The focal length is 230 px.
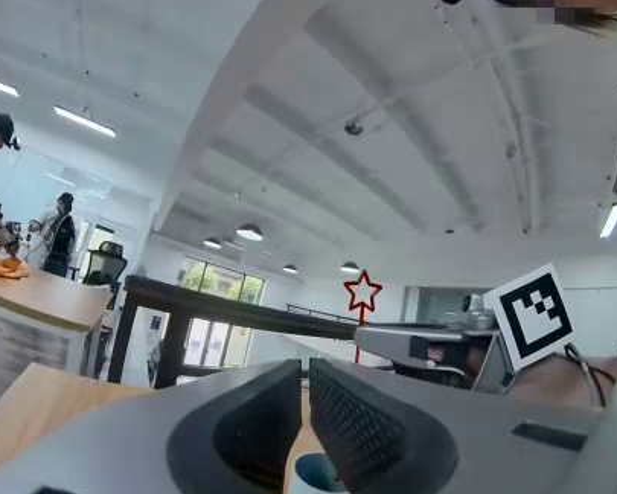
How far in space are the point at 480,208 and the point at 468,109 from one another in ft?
10.03

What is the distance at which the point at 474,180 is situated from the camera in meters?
3.82

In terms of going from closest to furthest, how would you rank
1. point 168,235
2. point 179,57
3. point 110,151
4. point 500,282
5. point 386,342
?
1. point 386,342
2. point 179,57
3. point 110,151
4. point 500,282
5. point 168,235

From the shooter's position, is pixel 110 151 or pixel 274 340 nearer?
pixel 110 151

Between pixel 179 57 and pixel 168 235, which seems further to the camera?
pixel 168 235

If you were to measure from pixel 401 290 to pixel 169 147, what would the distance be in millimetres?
7572

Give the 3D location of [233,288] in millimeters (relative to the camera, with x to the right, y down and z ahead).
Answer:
(-2485, 1405, 7405)

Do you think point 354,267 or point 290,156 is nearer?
point 290,156

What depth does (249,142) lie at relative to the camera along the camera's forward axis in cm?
435.7

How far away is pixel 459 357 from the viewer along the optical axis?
0.17 meters

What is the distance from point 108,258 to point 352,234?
6.48m

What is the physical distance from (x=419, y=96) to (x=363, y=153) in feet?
5.46

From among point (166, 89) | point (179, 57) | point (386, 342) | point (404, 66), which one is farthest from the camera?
point (166, 89)

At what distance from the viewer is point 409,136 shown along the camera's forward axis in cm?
304.4

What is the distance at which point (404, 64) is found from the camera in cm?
216.8

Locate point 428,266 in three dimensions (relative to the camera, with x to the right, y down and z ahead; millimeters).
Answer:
(3512, 565, 6275)

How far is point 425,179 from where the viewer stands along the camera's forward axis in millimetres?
4396

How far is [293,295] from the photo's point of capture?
25.888ft

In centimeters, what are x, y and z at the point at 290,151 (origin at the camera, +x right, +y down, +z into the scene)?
(-36.9, -192.7, 442.8)

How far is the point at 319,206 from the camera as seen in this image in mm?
6032

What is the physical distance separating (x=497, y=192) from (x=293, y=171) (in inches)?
174.63

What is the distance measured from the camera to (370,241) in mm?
7631

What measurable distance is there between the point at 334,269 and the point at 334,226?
4.664 feet
